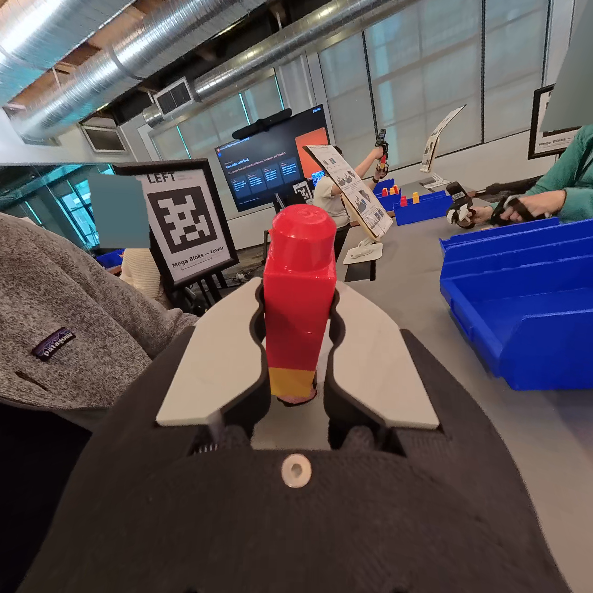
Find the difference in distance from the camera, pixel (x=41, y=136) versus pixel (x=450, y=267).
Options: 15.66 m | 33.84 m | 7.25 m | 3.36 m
3.36 m
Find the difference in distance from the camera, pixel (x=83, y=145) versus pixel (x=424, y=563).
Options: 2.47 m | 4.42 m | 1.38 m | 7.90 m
4.42 m
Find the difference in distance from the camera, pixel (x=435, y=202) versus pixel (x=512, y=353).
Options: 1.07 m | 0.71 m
1.07 m
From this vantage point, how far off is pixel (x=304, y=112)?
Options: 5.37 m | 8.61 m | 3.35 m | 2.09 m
3.35 m
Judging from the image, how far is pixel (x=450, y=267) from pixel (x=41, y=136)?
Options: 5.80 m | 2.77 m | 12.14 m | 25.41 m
5.80 m
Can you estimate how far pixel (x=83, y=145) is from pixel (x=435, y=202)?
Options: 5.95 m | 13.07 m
5.95 m
